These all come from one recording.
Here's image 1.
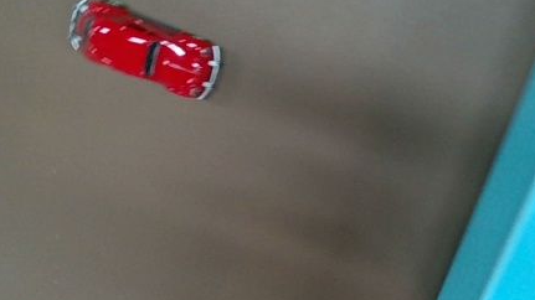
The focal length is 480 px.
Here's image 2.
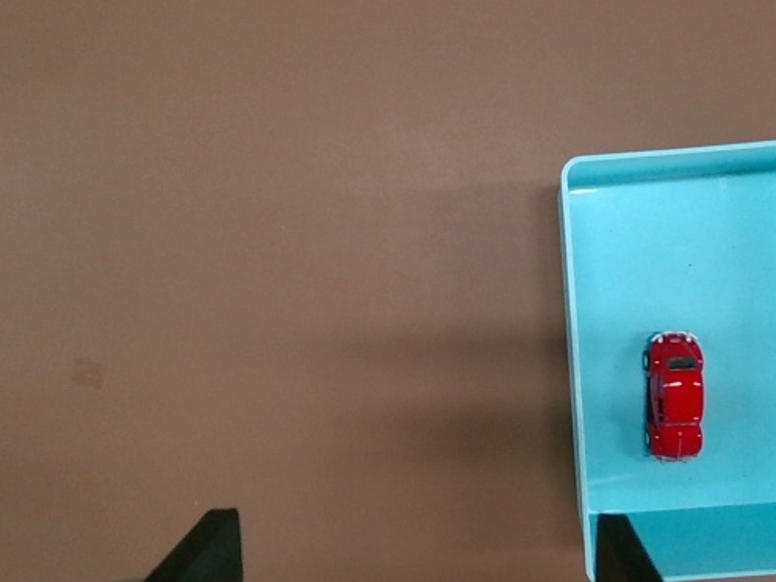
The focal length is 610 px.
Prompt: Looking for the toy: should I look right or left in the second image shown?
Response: right

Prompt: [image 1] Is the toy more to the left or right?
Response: left

